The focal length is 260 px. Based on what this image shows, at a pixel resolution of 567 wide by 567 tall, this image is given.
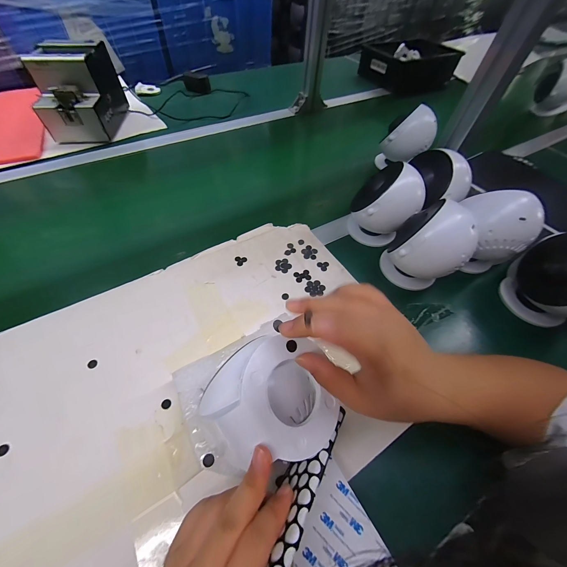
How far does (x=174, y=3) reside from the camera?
759 millimetres

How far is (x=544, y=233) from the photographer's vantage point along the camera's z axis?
1.292 feet

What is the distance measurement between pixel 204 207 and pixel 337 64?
89.5 centimetres

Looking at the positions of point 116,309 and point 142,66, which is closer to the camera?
point 116,309

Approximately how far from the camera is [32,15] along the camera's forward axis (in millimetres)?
649

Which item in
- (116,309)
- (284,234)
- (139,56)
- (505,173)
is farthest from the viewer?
(139,56)

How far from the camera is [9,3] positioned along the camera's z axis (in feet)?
2.024

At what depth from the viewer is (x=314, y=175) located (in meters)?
1.802

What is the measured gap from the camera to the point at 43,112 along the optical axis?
1.724 feet

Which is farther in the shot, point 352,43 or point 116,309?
point 352,43

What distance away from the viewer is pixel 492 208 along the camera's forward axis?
0.364m

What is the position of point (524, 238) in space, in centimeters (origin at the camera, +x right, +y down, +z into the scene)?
(31.7, -6.1, 34.9)

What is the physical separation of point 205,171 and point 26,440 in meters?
1.117

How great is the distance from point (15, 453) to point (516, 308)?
2.105ft

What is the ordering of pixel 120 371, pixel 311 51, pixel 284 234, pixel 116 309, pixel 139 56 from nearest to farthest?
pixel 120 371
pixel 116 309
pixel 284 234
pixel 311 51
pixel 139 56

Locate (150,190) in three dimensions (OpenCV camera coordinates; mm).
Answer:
(-606, -425, 1140)

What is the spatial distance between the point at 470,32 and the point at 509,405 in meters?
2.336

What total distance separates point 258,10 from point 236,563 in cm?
133.5

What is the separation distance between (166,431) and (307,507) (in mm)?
180

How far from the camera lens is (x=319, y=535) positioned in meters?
0.228

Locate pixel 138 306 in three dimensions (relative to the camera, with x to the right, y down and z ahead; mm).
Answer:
(-202, 31, 353)

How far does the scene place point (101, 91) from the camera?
55.5cm

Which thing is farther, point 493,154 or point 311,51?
point 311,51
